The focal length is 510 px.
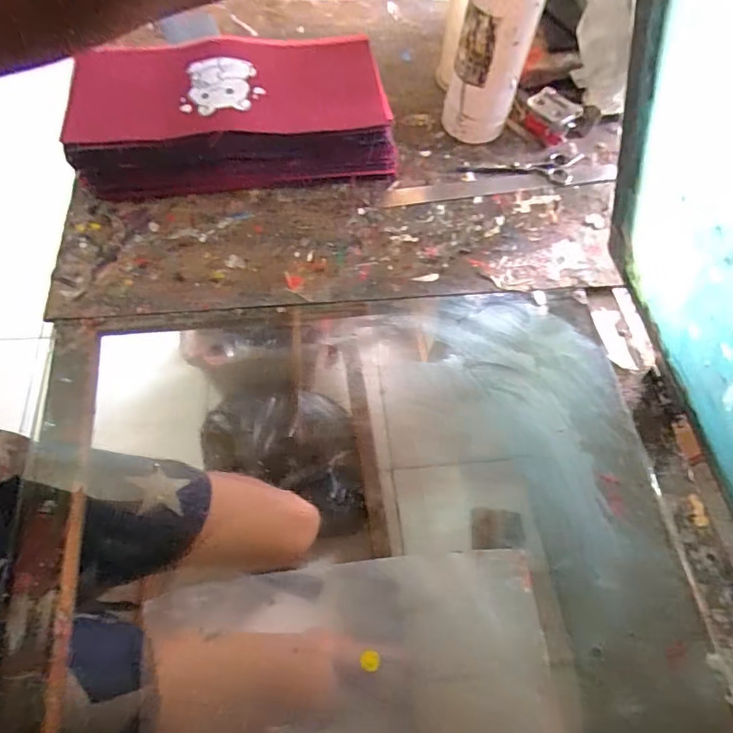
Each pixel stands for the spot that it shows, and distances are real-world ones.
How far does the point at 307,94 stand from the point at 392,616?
0.539 metres

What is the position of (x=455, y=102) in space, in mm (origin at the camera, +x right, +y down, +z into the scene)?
(112, -331, 636)

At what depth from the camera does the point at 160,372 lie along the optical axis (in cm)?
99.4

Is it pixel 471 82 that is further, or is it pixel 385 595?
pixel 471 82

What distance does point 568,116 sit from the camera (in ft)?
2.118

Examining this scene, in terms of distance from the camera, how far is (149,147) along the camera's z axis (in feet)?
1.821

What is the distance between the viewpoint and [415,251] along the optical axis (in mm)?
587

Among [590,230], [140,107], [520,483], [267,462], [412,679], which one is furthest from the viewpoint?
[267,462]

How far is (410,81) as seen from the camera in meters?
0.739

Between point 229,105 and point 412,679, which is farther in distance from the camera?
point 229,105

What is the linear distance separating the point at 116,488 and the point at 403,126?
1.861ft

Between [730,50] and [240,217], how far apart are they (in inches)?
18.30

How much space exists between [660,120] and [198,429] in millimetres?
928

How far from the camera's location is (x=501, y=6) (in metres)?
0.572

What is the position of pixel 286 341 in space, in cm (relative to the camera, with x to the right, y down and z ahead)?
(-8.7, -2.7, 54.7)

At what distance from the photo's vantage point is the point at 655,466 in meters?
0.486

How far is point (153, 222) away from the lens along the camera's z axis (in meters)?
0.580

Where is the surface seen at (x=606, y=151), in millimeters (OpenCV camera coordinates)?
(322, -289, 683)

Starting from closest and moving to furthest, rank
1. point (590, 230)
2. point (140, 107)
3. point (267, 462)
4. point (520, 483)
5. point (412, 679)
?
point (412, 679), point (520, 483), point (140, 107), point (590, 230), point (267, 462)

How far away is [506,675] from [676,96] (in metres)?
0.444

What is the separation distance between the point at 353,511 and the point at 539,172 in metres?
0.631

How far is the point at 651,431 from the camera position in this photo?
50.2 cm
